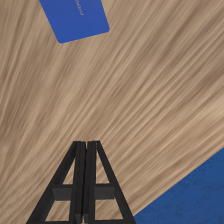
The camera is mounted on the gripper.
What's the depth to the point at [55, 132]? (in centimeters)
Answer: roughly 35.4 centimeters
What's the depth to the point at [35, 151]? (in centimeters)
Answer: roughly 38.3 centimeters
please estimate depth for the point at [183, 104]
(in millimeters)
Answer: roughly 308 millimeters
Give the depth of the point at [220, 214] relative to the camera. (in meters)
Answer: roughly 1.932 meters
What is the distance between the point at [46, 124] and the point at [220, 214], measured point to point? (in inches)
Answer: roughly 77.1 inches
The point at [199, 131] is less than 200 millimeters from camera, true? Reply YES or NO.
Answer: NO
